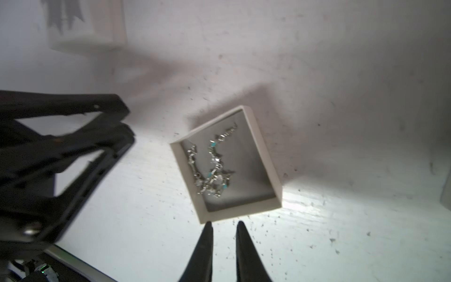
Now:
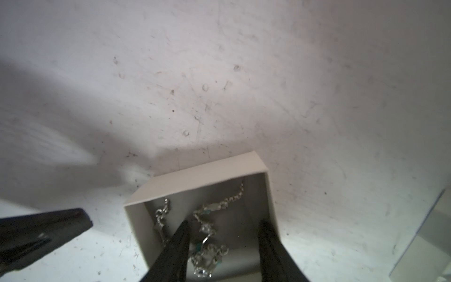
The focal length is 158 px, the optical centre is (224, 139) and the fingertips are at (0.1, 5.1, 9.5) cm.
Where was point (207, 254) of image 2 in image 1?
[217, 180]
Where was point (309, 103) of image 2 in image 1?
[278, 57]
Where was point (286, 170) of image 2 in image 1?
[276, 115]
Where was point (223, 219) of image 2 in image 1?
[228, 155]
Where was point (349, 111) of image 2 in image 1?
[315, 48]
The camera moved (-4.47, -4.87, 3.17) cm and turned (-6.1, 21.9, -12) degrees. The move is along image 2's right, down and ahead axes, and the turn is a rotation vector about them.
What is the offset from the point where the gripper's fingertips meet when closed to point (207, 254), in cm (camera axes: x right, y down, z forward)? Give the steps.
Same point in image 1: (217, 180)
Lens distortion: small
With the camera's turn undone = (217, 180) rotated by (6.1, -21.9, 12) degrees = (146, 156)
Disparity in y = 156 - 254 = -98 px
Pixels from centre = 156 - 139 = 17 px
Depth = (focal length * move down - pixels from centre * move ahead) / disparity = (158 * (-4.87) - 17 * 3.17) / (-98) = (-769.46 - 53.89) / (-98) = -823.35 / (-98) = 8.4 cm
Right of the camera ~ -0.9 cm
Down from the camera ~ 5.7 cm
From the fingertips = (right, down, depth) - fingertips = (-0.9, 5.7, 8.4) - (0.1, 5.1, 9.5) = (-1.0, 0.6, -1.1) cm
Would the fingertips close on that exact spot? yes
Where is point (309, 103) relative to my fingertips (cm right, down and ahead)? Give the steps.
Same point in image 1: (278, 57)
Lens distortion: small
With the camera's turn undone = (278, 57) rotated by (6.1, -21.9, 12) degrees = (234, 48)
Disparity in x = 234 - 309 = -75 px
Pixels from centre = 234 - 224 = 10 px
Depth = (focal length * move right - pixels from centre * move ahead) / disparity = (158 * (-4.47) - 10 * 3.17) / (-75) = (-706.26 - 31.7) / (-75) = -737.96 / (-75) = 9.8 cm
Right of the camera ~ 5.3 cm
Down from the camera ~ -2.0 cm
From the fingertips = (right, down, depth) - fingertips = (5.3, -2.0, 9.8) - (0.1, 5.1, 9.5) = (5.2, -7.1, 0.3) cm
Would the fingertips close on that exact spot? no
